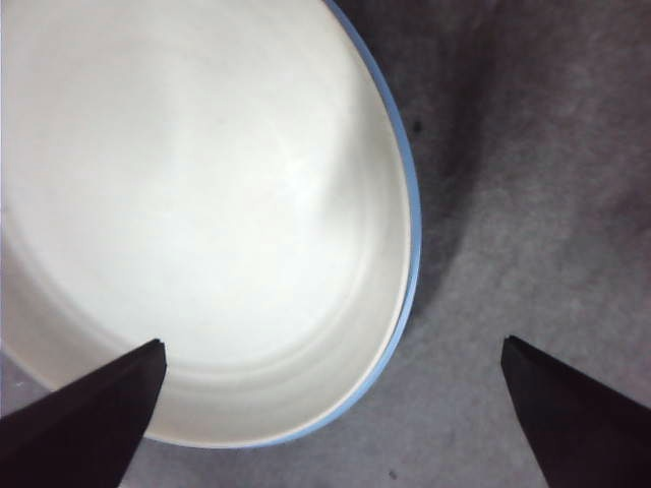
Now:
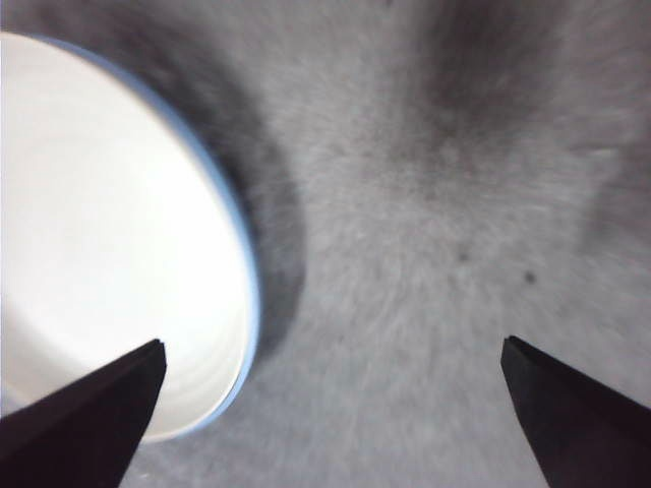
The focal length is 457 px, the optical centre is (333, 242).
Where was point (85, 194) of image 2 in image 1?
out of view
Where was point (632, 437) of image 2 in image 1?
on the gripper
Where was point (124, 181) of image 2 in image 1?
out of view
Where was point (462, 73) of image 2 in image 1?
out of view
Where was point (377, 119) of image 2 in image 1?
out of view
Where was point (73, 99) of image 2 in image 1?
out of view
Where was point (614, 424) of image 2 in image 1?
on the gripper
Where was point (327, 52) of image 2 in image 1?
out of view
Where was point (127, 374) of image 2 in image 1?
on the gripper
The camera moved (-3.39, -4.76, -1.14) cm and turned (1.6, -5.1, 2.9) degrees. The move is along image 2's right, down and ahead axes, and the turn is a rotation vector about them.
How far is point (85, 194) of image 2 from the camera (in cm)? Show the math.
Match in image 1: out of view, so can't triangulate
Estimated depth ≈ 22.7 cm
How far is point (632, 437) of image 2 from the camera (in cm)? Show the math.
Match in image 1: it moves with the camera, so can't triangulate
Estimated depth ≈ 7.6 cm
